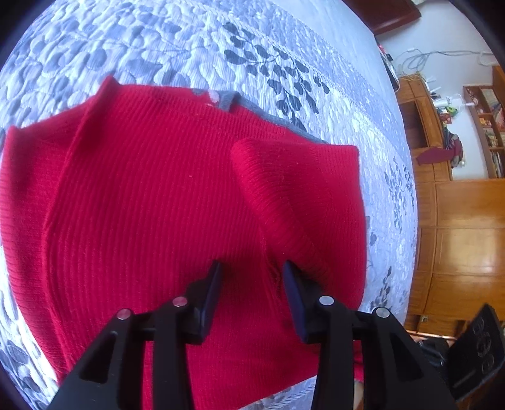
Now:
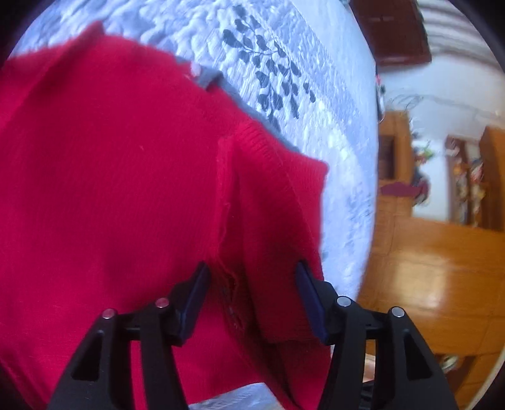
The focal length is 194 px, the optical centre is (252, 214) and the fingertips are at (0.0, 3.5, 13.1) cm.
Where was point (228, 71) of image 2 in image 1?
[243, 88]
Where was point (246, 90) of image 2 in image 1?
[264, 101]
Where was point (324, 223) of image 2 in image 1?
[366, 206]
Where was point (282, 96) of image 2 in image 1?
[298, 96]
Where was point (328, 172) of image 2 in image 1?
[359, 156]
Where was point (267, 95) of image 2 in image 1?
[284, 99]
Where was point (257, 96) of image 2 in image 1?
[275, 103]
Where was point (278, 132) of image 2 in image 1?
[304, 131]
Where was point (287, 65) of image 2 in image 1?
[292, 65]
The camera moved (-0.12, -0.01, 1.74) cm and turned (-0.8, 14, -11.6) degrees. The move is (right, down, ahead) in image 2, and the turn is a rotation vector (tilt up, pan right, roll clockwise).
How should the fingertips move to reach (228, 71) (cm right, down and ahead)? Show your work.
Same point in image 1: (243, 88)
Lens distortion: too large to triangulate
Estimated depth: about 14.4 cm
Right of the camera: about -2.2 cm
Down from the camera: about -13.4 cm
Offset = (right, down, depth) - fingertips = (-2.2, -13.4, 14.4) - (0.0, 3.5, 13.1) = (-2.2, -16.9, 1.3) cm
Would the fingertips close on that exact spot? no
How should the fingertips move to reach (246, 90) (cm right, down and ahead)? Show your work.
Same point in image 1: (264, 101)
Lens distortion: too large to triangulate
Estimated depth: about 16.2 cm
Right of the camera: about -0.6 cm
Down from the camera: about -12.1 cm
Offset = (right, down, depth) - fingertips = (-0.6, -12.1, 16.2) - (0.0, 3.5, 13.1) = (-0.6, -15.6, 3.1) cm
Would the fingertips close on that exact spot? no
